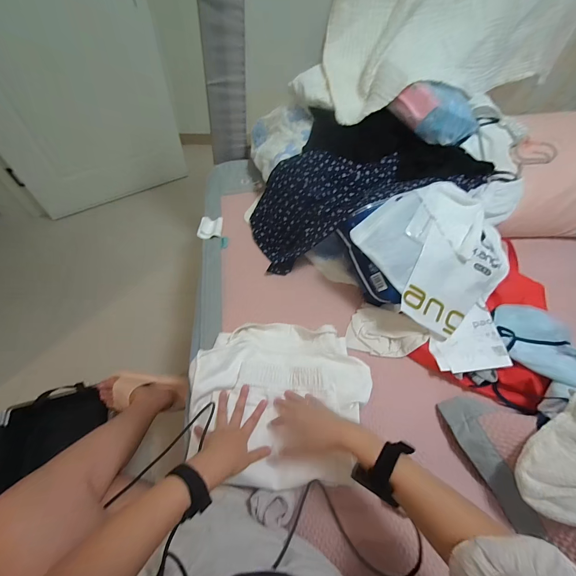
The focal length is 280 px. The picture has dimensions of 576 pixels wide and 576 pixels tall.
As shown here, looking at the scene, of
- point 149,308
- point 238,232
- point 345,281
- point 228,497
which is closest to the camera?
point 228,497

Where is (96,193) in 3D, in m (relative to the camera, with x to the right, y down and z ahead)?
(-1.135, -0.566, 1.618)

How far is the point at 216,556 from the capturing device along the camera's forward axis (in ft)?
1.375

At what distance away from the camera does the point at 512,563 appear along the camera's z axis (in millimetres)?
277

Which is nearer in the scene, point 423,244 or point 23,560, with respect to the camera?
point 23,560

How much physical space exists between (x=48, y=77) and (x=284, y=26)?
4.006 ft

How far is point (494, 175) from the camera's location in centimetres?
76.1

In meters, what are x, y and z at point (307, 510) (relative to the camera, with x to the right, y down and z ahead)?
(0.033, 0.384, 0.500)

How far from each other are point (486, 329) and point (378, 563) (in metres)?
0.489

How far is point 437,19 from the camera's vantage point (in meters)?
0.708

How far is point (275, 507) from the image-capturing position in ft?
1.586

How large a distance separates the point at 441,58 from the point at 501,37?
17.1 centimetres

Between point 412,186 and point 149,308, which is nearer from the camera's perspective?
point 412,186

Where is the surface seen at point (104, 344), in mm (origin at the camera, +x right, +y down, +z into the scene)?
(-985, 301, 1483)

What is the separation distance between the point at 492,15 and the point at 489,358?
0.840 m

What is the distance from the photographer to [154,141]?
5.187 feet

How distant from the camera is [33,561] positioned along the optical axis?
35.6 centimetres

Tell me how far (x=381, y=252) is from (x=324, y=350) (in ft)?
0.779

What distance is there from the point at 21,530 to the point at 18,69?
66.37 inches

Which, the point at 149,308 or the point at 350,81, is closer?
the point at 350,81

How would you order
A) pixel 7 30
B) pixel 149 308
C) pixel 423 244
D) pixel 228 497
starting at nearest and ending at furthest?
pixel 228 497 < pixel 423 244 < pixel 7 30 < pixel 149 308

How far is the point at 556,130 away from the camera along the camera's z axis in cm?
81.0

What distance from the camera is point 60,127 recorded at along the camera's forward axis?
1340mm
